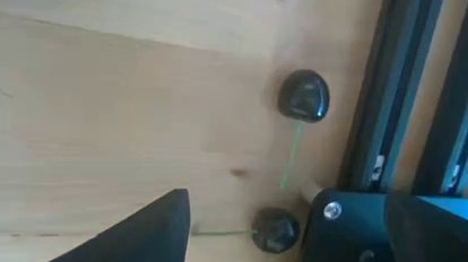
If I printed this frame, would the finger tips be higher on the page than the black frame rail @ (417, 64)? No
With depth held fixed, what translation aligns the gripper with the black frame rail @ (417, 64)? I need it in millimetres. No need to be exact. Right 67 millimeters, up 29 millimeters
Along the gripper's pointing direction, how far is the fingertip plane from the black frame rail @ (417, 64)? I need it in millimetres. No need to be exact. 90 millimeters
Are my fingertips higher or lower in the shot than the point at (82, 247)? Higher
